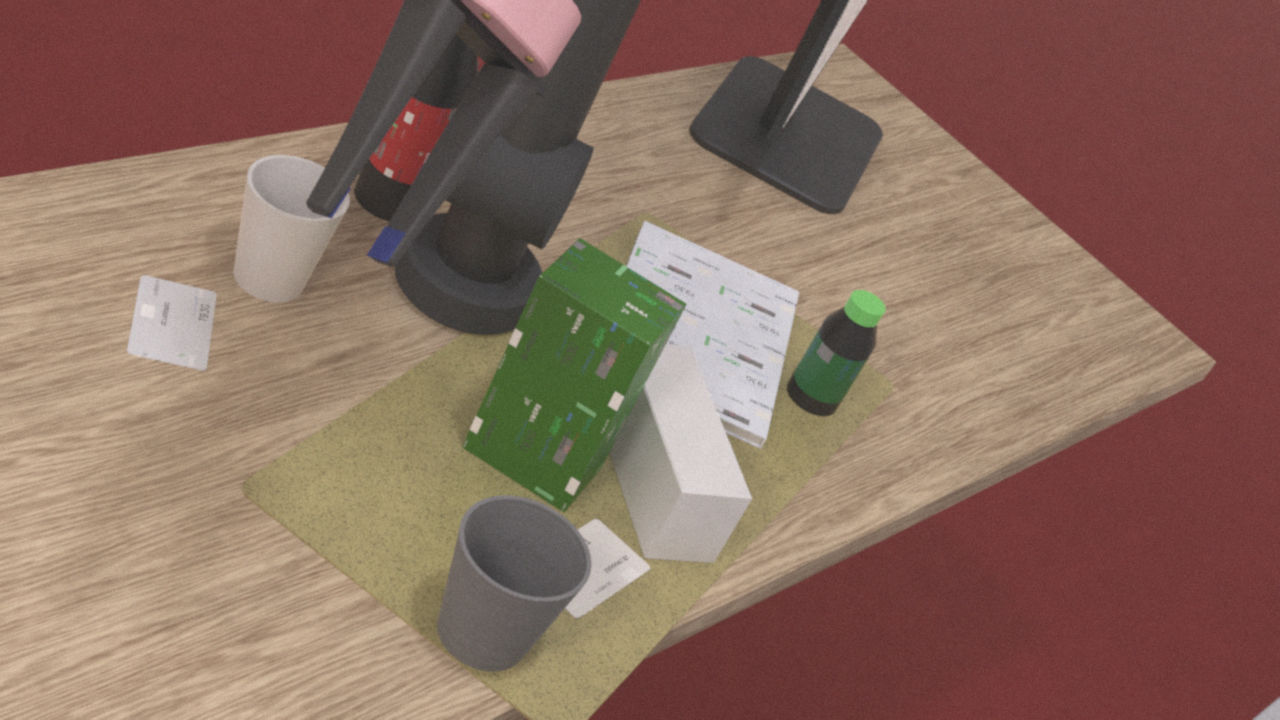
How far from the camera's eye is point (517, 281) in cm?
137.6

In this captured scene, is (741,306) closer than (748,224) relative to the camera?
Yes

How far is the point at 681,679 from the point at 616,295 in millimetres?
1069

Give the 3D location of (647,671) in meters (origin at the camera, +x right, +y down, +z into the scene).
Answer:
(0.009, 0.375, 2.150)

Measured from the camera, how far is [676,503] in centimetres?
121.6

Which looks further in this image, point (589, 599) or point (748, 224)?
point (748, 224)

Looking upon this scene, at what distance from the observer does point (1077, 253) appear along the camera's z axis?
6.076ft

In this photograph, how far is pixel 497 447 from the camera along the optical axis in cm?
124.9

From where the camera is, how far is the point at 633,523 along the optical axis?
127.1 cm

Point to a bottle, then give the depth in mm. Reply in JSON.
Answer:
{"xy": [836, 355], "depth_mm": 1419}

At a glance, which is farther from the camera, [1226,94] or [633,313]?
[1226,94]

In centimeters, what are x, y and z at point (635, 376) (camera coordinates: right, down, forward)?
(-0.3, 1.1, 117.9)

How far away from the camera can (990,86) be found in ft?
12.519

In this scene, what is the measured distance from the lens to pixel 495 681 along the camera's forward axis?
111.4cm

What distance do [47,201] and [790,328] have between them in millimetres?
608

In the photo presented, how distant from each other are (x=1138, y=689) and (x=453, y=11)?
1928mm

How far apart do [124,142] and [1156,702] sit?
1647 mm

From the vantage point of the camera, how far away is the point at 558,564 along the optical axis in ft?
3.699
